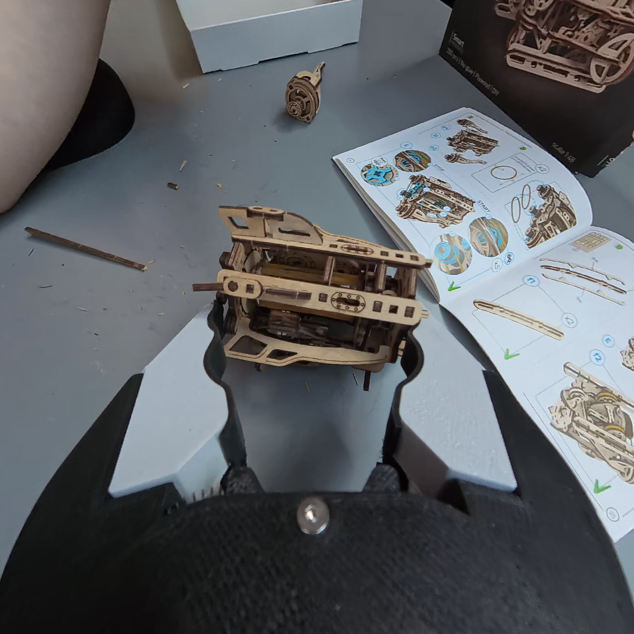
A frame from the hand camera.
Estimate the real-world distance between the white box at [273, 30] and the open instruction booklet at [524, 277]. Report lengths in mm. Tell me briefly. 316mm or so.
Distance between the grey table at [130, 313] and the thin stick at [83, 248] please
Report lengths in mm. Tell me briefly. Approximately 63mm.
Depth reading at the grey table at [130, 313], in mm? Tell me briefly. Maybe 189mm.
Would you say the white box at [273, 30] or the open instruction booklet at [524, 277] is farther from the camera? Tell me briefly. The white box is further.
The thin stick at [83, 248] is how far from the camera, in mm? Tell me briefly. It's about 201mm away.
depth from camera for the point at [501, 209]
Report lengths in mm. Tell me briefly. Its depth is about 199mm.
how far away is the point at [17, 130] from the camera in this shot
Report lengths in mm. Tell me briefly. That's 181mm.
